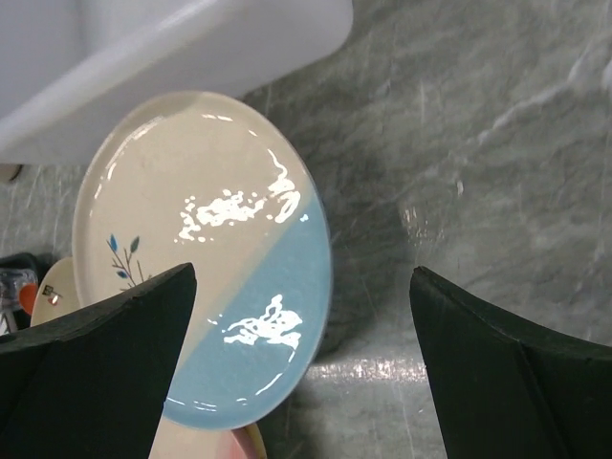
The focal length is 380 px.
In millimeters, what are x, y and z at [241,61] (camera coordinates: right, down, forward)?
(-44, -102, 230)

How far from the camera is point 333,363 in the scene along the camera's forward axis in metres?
0.262

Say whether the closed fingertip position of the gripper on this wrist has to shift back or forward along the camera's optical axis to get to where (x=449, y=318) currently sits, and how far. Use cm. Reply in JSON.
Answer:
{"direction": "back", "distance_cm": 4.5}

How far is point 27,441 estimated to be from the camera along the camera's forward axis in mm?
68

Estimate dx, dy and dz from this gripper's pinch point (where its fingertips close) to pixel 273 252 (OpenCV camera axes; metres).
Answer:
(-0.017, -0.005, 0.058)

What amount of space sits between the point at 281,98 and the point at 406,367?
0.213m

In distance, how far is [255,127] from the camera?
0.678 ft

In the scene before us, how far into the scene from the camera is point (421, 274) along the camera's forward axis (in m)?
0.134

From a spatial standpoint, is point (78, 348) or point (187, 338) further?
point (187, 338)

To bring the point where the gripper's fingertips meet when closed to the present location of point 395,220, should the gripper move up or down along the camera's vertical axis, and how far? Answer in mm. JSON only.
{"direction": "up", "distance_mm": 23}

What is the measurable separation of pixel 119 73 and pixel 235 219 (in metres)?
0.098

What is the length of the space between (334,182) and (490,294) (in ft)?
0.402

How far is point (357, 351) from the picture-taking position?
253mm

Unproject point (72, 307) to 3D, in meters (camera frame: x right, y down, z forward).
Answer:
(-0.255, 0.084, 0.393)

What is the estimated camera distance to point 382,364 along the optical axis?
0.244 meters

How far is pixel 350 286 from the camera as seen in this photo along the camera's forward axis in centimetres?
25.7

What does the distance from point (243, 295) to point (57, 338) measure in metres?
0.143

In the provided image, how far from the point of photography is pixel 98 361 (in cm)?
8.4

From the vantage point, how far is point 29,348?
67 mm

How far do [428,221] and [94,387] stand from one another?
195mm

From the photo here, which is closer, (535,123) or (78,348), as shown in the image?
(78,348)

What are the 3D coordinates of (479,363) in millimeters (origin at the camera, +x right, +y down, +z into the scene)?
(38, 31, 86)

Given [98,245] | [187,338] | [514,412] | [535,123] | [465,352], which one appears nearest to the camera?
[514,412]

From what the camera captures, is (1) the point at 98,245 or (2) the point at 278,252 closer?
(2) the point at 278,252

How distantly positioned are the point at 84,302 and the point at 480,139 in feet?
0.962

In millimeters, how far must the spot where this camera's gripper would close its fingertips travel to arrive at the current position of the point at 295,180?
65

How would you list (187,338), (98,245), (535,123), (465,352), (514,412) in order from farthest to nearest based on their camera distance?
1. (98,245)
2. (187,338)
3. (535,123)
4. (465,352)
5. (514,412)
